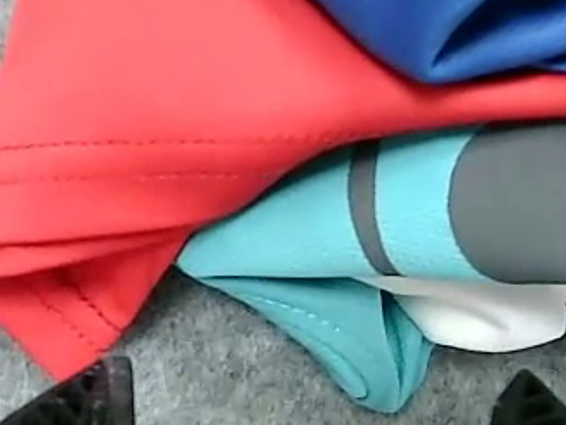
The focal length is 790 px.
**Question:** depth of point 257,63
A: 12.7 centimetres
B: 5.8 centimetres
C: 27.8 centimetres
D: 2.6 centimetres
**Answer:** A: 12.7 centimetres

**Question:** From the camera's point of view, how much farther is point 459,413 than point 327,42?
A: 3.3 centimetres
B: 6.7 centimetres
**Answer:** B: 6.7 centimetres

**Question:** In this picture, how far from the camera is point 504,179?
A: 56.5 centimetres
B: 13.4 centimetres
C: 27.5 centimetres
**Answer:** B: 13.4 centimetres

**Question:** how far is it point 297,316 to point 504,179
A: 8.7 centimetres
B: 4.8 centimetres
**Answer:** B: 4.8 centimetres

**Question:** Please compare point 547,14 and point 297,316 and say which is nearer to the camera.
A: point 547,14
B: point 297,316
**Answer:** A: point 547,14

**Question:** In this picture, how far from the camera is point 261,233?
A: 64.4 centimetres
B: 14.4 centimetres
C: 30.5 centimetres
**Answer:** B: 14.4 centimetres

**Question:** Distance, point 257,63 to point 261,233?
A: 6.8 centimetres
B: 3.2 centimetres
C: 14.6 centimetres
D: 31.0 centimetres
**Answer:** B: 3.2 centimetres

